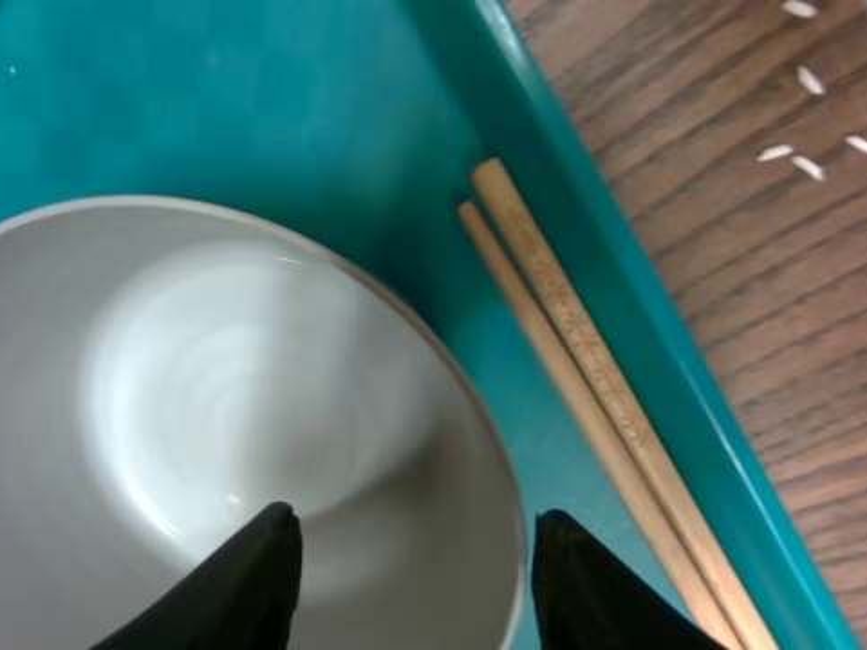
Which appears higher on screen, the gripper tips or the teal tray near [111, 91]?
In the shot, the teal tray near [111, 91] appears higher than the gripper tips.
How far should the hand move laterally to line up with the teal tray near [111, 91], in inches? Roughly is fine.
Roughly 3in to the left for the teal tray near [111, 91].
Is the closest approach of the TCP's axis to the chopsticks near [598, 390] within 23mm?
No.
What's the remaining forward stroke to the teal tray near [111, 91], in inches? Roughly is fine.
3in in the pointing direction.
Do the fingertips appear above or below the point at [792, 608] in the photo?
In the photo, the fingertips are above the point at [792, 608].
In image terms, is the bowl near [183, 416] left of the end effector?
Yes.
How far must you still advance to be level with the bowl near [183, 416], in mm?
I'd say 46mm.
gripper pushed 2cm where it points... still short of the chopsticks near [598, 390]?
Yes.
